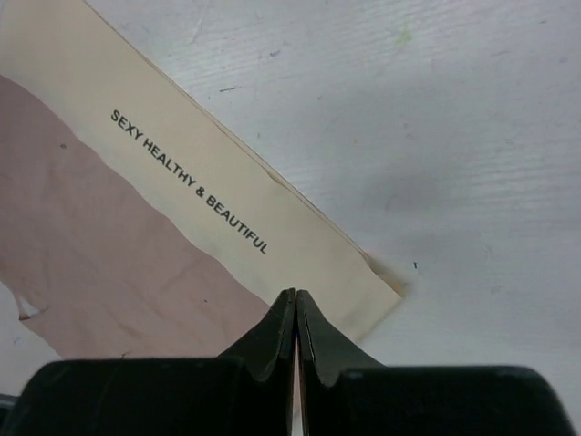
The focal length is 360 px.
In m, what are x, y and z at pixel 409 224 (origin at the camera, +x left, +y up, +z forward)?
(-0.065, -0.004, 0.193)

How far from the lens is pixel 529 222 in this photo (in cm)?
17.3

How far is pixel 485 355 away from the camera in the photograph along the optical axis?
0.687ft

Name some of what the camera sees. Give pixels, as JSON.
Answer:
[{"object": "cream band", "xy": [300, 227]}]

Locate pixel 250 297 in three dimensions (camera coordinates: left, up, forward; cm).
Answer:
(2.8, -5.5, 24.9)

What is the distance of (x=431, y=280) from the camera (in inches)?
7.94

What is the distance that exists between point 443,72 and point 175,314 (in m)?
0.244

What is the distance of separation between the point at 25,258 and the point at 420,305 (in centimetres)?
32.6

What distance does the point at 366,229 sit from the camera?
20.2 centimetres

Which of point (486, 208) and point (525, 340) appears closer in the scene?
point (486, 208)

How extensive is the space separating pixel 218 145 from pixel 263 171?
0.031 metres

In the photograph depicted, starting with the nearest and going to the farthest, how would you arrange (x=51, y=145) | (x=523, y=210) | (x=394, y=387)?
(x=394, y=387)
(x=523, y=210)
(x=51, y=145)

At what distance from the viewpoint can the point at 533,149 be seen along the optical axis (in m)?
0.161

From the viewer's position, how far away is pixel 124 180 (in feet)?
0.801

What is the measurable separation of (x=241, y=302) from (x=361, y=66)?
0.558ft

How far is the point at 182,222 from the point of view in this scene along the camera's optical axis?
24.2 centimetres

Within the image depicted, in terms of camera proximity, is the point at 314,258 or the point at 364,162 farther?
the point at 314,258

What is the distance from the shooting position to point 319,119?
187 mm
